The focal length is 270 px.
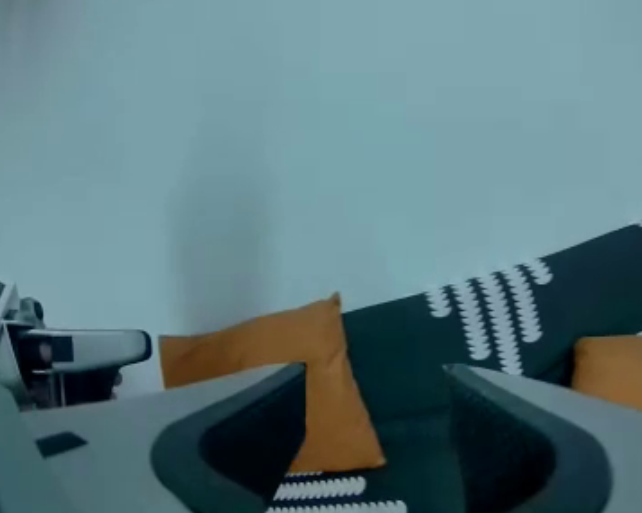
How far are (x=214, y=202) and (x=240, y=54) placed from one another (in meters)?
0.366

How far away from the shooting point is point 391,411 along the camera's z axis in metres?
0.595

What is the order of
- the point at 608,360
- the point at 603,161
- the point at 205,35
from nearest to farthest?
1. the point at 608,360
2. the point at 603,161
3. the point at 205,35

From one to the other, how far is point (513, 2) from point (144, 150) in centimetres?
102.9

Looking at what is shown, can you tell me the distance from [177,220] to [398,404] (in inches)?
28.35

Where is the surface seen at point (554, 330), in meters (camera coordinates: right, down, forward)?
(0.532, 0.185, 0.483)

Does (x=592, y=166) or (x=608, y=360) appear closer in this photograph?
(x=608, y=360)

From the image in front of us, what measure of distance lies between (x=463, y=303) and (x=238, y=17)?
88.9 cm

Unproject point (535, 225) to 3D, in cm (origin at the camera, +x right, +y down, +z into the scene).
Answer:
(50.7, -6.9, 52.5)

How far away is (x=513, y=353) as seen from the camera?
512 millimetres

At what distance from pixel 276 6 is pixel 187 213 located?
560 millimetres

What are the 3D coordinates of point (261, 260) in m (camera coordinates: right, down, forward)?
(-0.147, 0.009, 0.686)

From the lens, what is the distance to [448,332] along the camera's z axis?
55.8 cm

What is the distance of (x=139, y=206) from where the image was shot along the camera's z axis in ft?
2.387

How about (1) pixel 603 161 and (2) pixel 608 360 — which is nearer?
(2) pixel 608 360

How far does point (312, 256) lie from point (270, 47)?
510mm

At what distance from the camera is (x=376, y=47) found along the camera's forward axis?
1.666ft

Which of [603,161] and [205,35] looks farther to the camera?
[205,35]

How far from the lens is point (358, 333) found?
62.3 cm

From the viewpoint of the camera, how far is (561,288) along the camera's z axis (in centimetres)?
48.2

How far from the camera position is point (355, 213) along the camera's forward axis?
61.1 cm

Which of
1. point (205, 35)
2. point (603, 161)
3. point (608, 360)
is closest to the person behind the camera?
point (608, 360)

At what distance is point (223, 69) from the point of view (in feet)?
1.944
